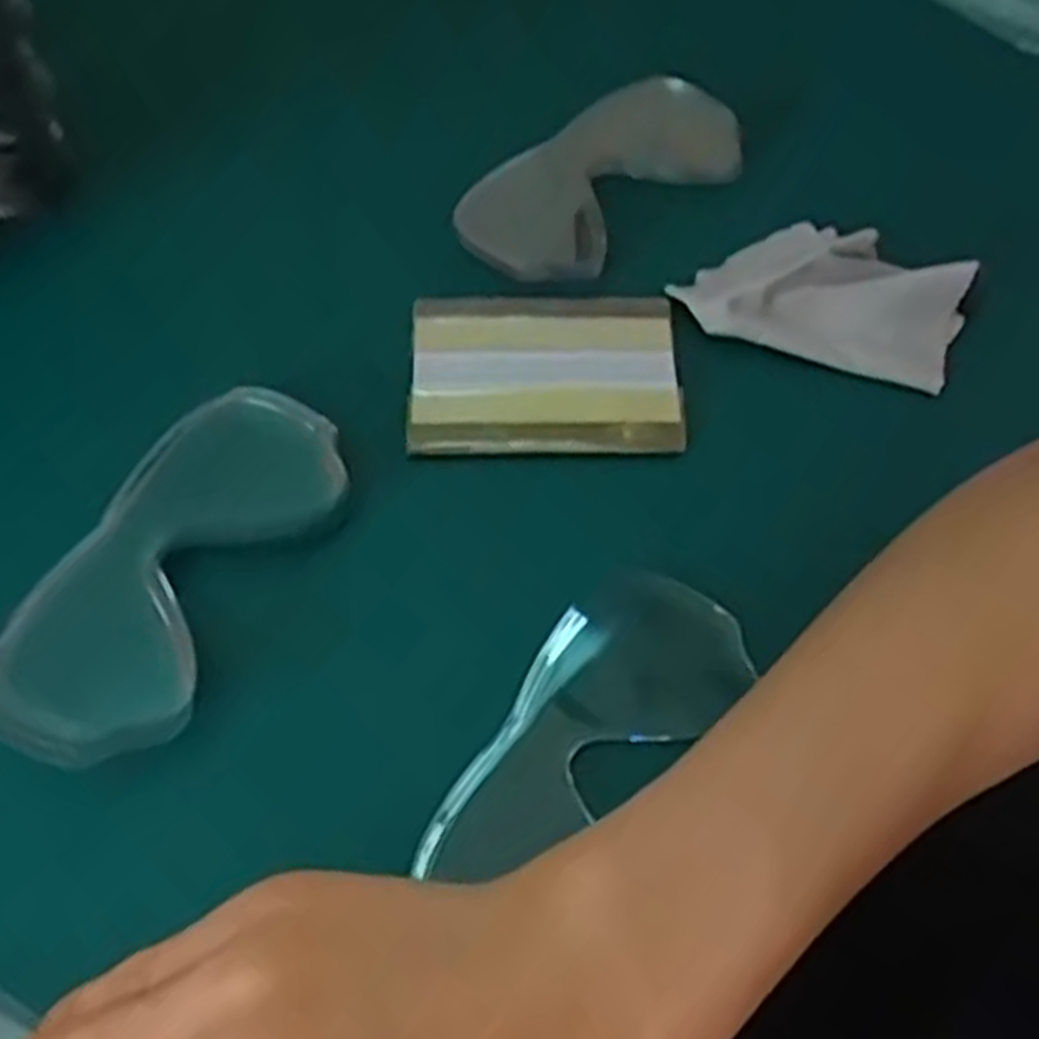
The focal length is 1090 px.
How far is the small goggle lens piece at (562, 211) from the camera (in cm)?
46.3
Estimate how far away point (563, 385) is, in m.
0.413
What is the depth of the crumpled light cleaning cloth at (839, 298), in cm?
43.0
